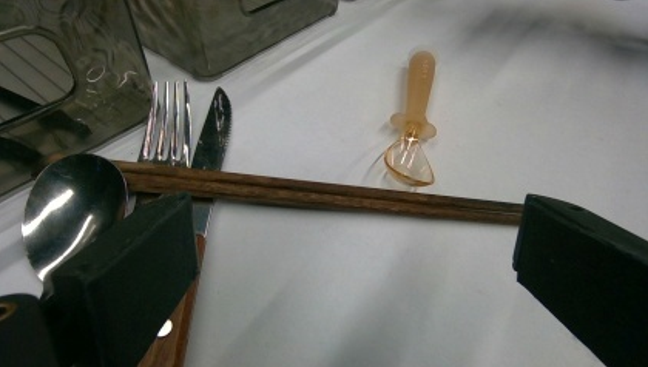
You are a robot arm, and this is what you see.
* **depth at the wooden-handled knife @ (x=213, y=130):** 18.1 cm
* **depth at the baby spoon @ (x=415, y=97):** 20.7 cm
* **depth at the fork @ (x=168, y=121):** 18.1 cm
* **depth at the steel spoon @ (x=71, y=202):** 12.9 cm
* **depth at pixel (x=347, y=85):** 22.5 cm
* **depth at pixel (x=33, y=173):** 14.7 cm
